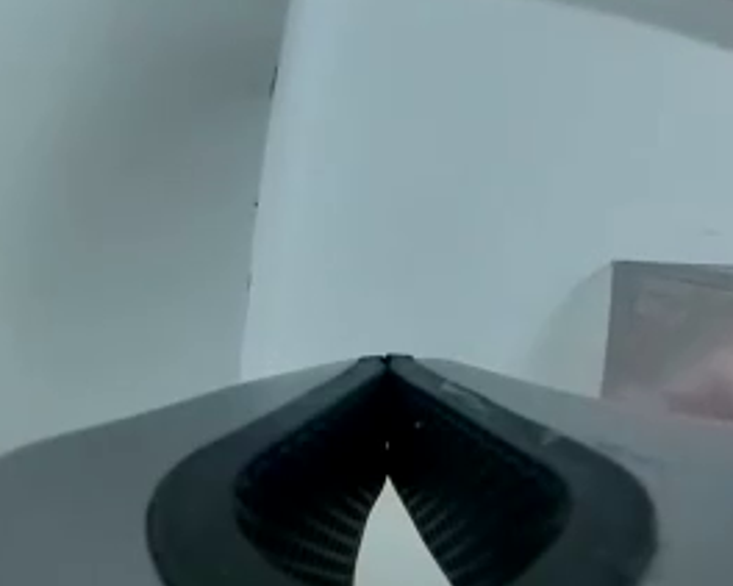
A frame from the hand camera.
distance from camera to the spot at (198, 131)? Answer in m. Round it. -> It's roughly 0.26 m from the lens.
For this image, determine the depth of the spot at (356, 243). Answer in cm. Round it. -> 47 cm, roughly.
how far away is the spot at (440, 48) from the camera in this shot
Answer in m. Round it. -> About 0.43 m from the camera.
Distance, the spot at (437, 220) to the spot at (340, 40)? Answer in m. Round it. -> approx 0.24 m
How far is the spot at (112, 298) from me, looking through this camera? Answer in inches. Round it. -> Roughly 11 in from the viewpoint.
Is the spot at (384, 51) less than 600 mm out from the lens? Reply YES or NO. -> YES
